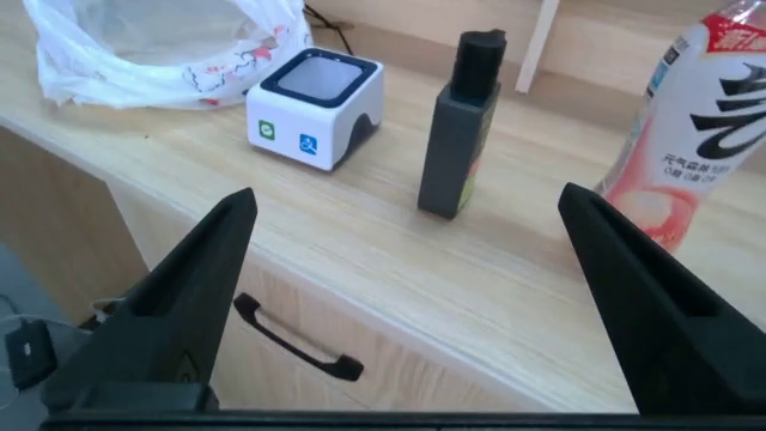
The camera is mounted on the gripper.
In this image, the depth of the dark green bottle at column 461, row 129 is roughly 27cm.
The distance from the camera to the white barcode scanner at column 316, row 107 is 34cm.
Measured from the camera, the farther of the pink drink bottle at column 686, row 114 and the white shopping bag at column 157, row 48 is the white shopping bag.
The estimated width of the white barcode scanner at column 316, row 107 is 13cm.
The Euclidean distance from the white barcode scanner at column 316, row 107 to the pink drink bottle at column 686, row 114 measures 26cm.
